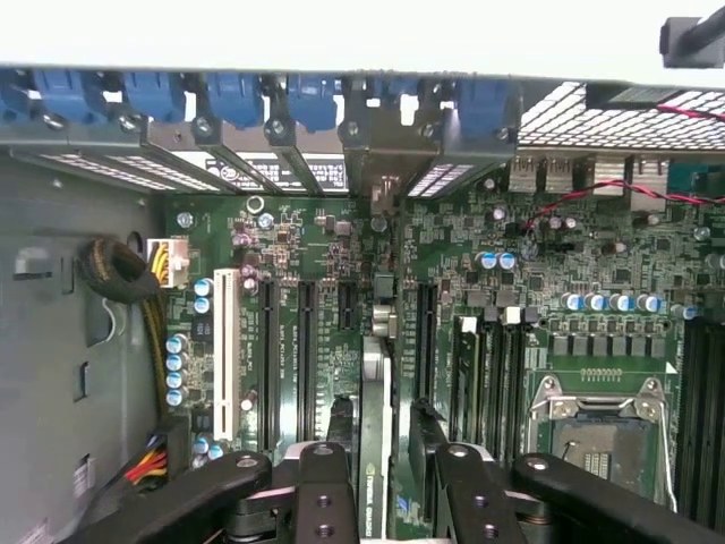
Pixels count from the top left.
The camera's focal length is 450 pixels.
[request] Relative to the camera, is point column 603, row 207 nearer than point column 389, row 119?
[reply] no
[request] How far does point column 461, row 220 lie from the point of view of this shot? Use centimetres. No need to be exact.
[reply] 23 cm
[request] What's the camera's distance to point column 634, row 66? Use centimetres. No need to be exact.
[reply] 8 cm
[request] How far off is point column 165, row 99 from whoever took this picture? Use centimetres. No need to be exact.
[reply] 11 cm
[request] Say the depth of point column 576, row 355. Use centimetres. No need to be exact.
[reply] 23 cm
[request] How far into the scene is point column 580, row 167, counting from the camera? Use centimetres. No need to be exact.
[reply] 21 cm
[request] Checking: how far is point column 603, row 207 from point column 165, row 99? Use centimetres. No need to be exact.
[reply] 21 cm
